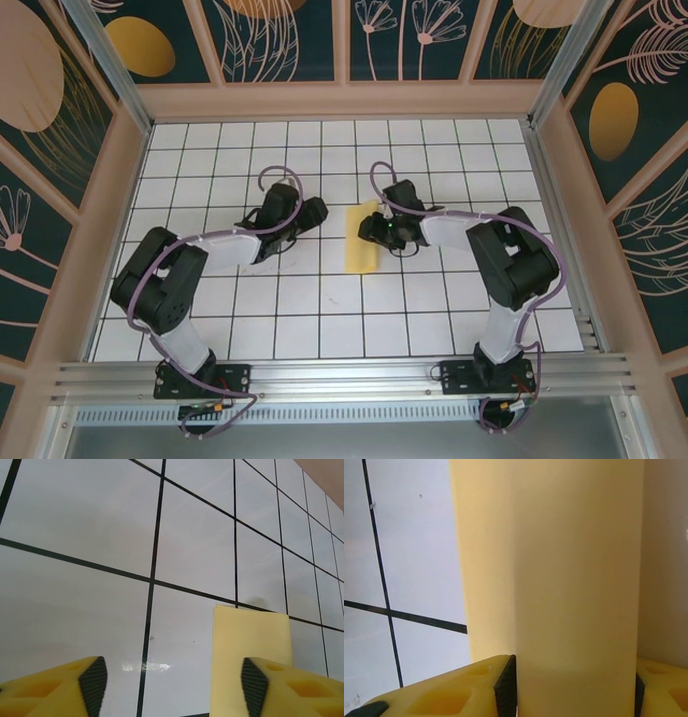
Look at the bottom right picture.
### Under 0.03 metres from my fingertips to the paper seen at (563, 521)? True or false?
false

